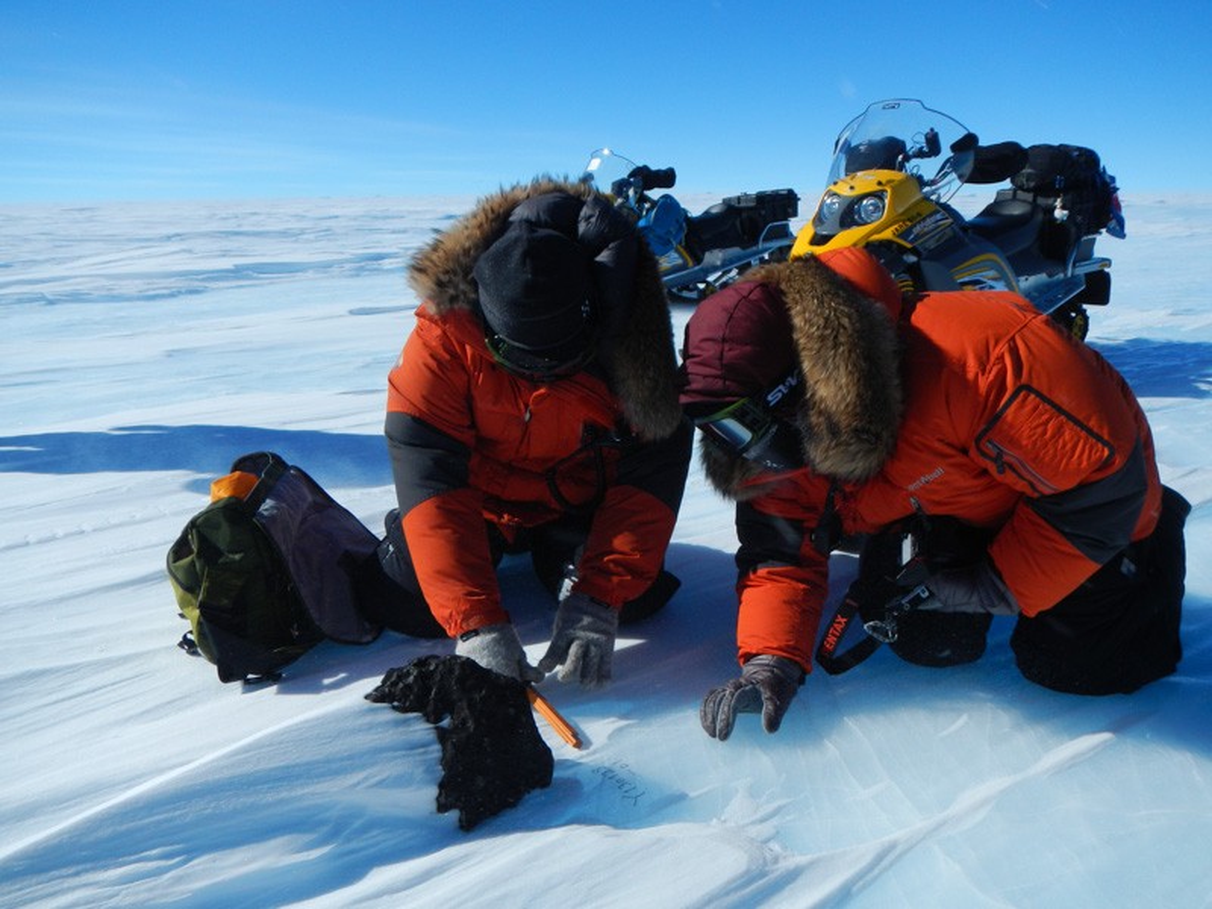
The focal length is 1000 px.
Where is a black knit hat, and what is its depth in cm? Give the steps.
Location: (537, 291)
Edges: (511, 224), (562, 359)
Size in the image = √((562 - 511)² + (359 - 224)²) = 144 px
Physical size ≈ 27.4 cm
Distance from the camera = focal length · physical size / size in the image = 1000 · 27.4 / 144 = 190.3 cm
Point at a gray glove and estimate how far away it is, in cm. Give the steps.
Location: (753, 696)
Edges: (703, 724), (802, 668)
Size in the image = √((802 - 703)² + (724 - 668)²) = 114 px
Physical size ≈ 21.6 cm
Distance from the camera = focal length · physical size / size in the image = 1000 · 21.6 / 114 = 189.5 cm
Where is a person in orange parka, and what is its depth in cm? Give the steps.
Location: (937, 476)
Edges: (687, 353), (1177, 608)
Size in the image = √((1177 - 687)² + (608 - 353)²) = 552 px
Physical size ≈ 99.6 cm
Distance from the camera = focal length · physical size / size in the image = 1000 · 99.6 / 552 = 180.4 cm
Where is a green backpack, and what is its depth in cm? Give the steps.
Location: (261, 574)
Edges: (240, 680), (291, 468)
Size in the image = √((291 - 240)² + (680 - 468)²) = 218 px
Physical size ≈ 47.5 cm
Distance from the camera = focal length · physical size / size in the image = 1000 · 47.5 / 218 = 217.9 cm
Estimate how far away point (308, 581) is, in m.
2.236
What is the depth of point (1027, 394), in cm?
166.6
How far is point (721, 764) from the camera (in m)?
1.841
